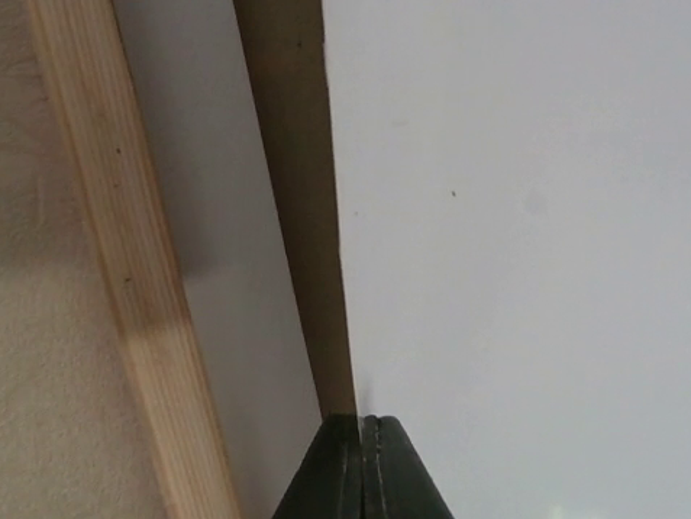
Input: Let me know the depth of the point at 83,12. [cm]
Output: 12.2 centimeters
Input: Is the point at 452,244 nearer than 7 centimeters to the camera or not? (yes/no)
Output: No
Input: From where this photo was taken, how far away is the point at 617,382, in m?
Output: 0.193 meters
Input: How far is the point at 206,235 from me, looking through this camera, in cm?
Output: 13.9 centimeters
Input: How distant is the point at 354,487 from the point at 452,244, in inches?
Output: 3.9 inches
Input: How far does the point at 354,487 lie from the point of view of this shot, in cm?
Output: 7.3 centimeters
